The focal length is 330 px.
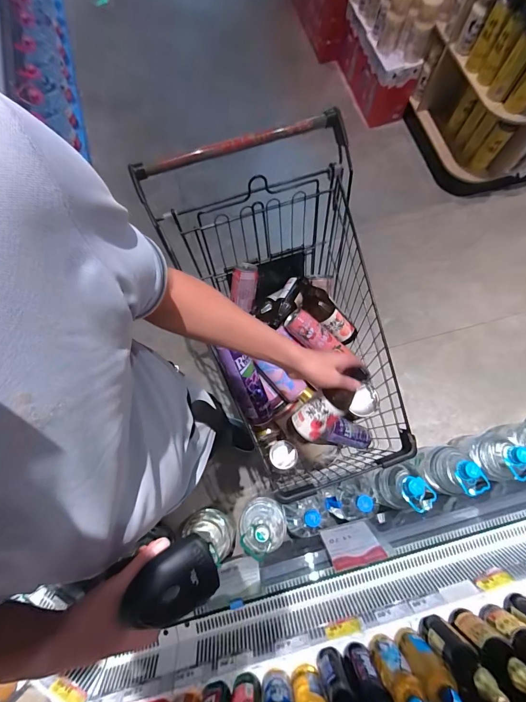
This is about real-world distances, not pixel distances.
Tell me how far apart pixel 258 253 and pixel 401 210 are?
130.7 cm

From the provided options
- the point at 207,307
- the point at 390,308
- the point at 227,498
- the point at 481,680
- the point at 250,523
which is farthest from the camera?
the point at 390,308

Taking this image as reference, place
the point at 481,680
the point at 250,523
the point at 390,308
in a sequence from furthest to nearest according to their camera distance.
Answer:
the point at 390,308, the point at 250,523, the point at 481,680

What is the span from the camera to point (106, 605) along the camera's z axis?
1.007 ft

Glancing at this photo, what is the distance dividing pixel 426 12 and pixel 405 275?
3.637 ft

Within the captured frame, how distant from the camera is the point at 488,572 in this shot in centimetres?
95.3

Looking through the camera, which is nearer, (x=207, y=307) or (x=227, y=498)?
(x=207, y=307)

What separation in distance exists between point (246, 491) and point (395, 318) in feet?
3.498

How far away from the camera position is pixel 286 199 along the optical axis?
2.492ft

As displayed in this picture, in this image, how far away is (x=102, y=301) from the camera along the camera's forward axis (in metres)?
0.209

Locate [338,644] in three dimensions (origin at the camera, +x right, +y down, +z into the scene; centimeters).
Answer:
(19.8, 77.3, 85.7)

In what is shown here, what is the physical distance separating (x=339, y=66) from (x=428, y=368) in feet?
6.231

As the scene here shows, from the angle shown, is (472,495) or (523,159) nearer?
(472,495)

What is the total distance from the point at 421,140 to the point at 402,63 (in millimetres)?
378

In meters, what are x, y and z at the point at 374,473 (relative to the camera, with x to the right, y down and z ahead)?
(0.420, 0.462, 1.234)

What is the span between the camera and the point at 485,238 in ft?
5.705

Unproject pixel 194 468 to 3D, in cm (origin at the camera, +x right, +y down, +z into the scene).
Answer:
(-11.5, 19.7, 54.2)

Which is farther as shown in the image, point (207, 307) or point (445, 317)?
point (445, 317)

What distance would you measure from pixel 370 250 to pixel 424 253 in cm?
27.7

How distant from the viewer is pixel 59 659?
30.0 centimetres

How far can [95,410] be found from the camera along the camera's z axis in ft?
0.758

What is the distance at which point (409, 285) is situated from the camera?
5.337ft

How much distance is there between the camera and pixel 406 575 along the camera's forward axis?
99.4cm
